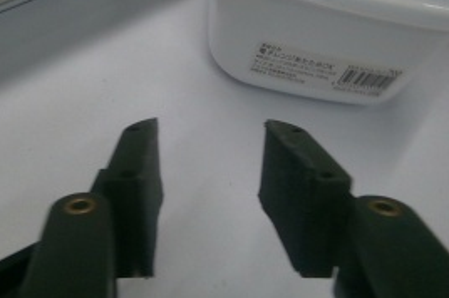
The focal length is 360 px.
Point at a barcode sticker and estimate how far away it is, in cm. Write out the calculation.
Position in the image: (314, 71)
Edges: (255, 57), (389, 85)
Size in the image = √((389 - 255)² + (85 - 57)²) = 137 px
Physical size ≈ 6.6 cm
Depth = focal length × physical size / size in the image = 360 × 6.6 / 137 = 17.3 cm
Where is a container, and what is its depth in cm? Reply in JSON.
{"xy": [329, 25], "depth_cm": 14.7}
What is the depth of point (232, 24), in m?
0.161
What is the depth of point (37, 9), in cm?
19.3
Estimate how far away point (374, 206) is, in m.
0.075
